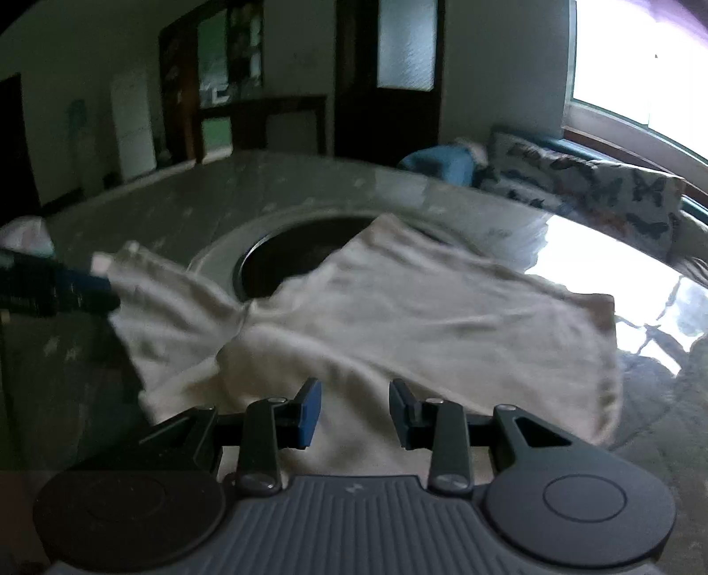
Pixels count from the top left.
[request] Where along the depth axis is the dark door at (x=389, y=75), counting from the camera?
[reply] approximately 217.7 cm
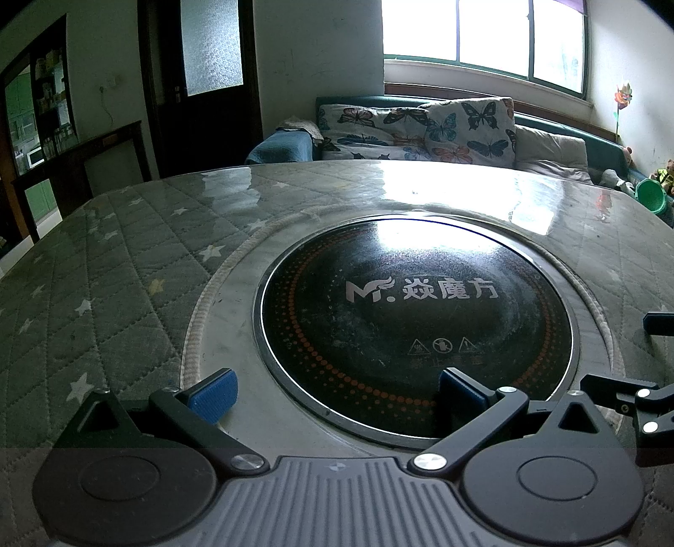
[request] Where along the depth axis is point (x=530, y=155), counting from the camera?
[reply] approximately 156.5 cm
